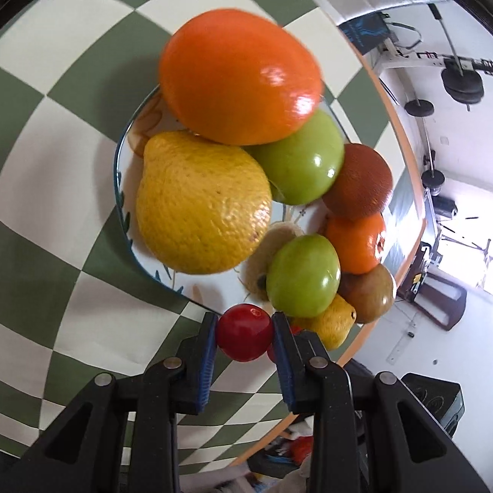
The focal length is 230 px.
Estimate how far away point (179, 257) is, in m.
0.085
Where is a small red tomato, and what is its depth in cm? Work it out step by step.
Location: (244, 331)
Endpoints: (222, 315), (266, 349)
Size in pixels = sqrt((266 - 222)^2 + (349 - 315)^2) = 56 px
Real size ≈ 2.8 cm
Distance from the camera = focal length * real size / size in pixels = 230 * 2.8 / 56 = 11.5 cm
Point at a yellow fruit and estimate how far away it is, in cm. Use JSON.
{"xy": [203, 194], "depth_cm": 7.3}
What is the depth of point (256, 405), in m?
0.269
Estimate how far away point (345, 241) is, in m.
0.174
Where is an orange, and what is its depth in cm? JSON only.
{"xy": [237, 79], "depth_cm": 5.5}
